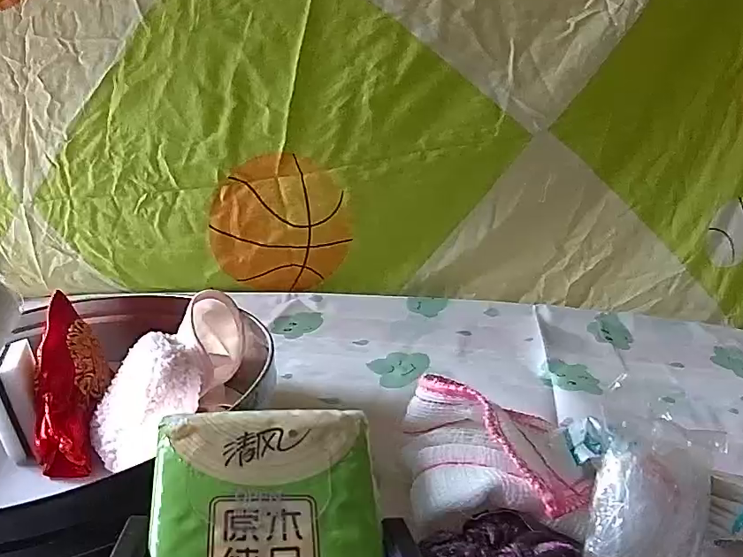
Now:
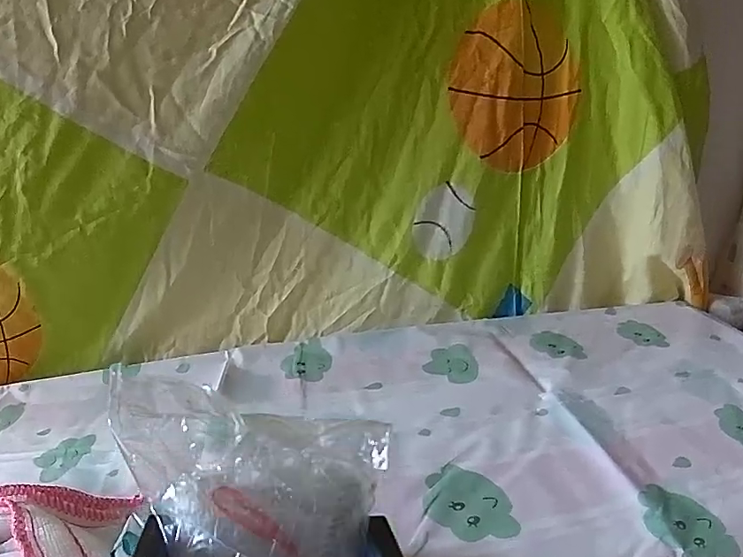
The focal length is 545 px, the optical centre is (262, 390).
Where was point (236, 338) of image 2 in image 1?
[537, 295]
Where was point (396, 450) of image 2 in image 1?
[717, 420]
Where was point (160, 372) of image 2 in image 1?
[469, 311]
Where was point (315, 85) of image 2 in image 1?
[650, 80]
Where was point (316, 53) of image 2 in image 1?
[655, 52]
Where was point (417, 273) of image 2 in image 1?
[703, 275]
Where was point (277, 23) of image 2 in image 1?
[628, 15]
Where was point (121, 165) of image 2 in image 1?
[473, 104]
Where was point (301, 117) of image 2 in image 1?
[635, 105]
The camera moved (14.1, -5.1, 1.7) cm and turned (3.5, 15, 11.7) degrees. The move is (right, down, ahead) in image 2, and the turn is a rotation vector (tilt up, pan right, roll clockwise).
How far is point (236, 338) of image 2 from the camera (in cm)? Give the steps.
Same point in image 1: (537, 295)
Lens distortion: too large to triangulate
Depth ≈ 51.9 cm
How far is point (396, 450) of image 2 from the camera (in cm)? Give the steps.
Same point in image 1: (717, 420)
Lens distortion: too large to triangulate
Depth ≈ 31.5 cm
